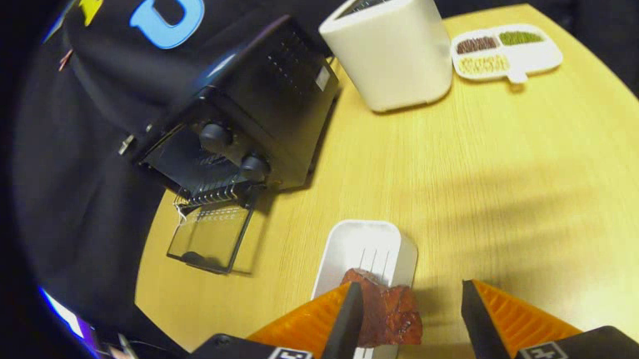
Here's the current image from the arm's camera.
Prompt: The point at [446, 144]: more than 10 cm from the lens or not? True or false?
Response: true

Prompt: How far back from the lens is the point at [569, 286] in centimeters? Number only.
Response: 12.4

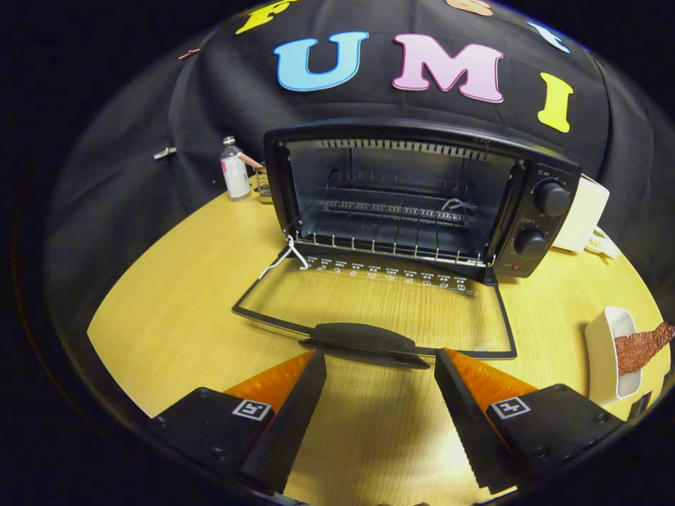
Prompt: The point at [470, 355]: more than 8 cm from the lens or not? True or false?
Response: true

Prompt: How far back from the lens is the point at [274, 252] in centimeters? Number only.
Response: 35.1

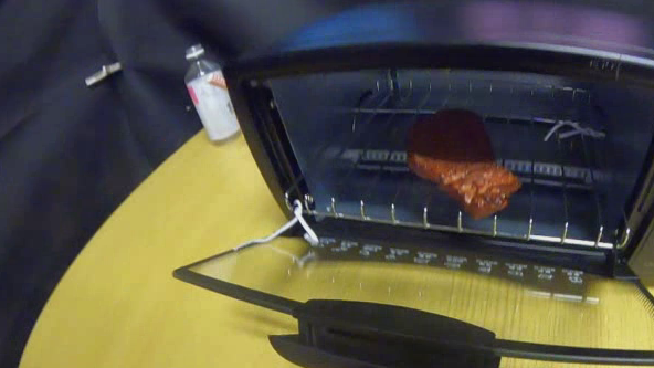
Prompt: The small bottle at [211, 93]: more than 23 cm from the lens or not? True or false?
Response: true

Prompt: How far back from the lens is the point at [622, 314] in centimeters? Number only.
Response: 17.7

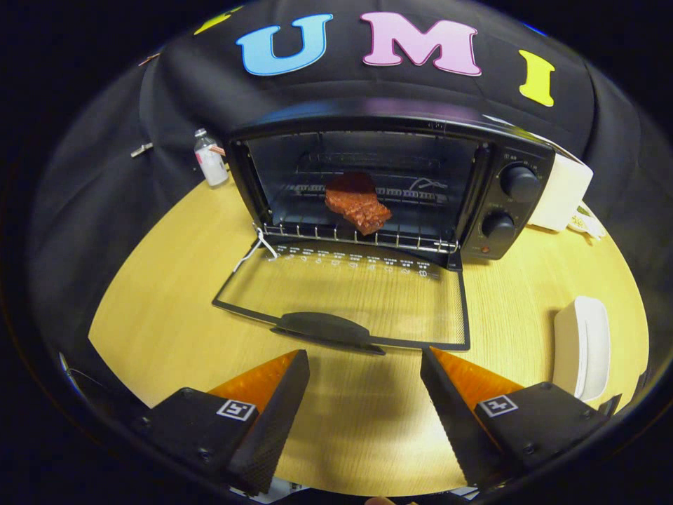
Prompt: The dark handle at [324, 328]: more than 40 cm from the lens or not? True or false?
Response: false

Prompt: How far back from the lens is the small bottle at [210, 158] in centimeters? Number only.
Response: 45.3

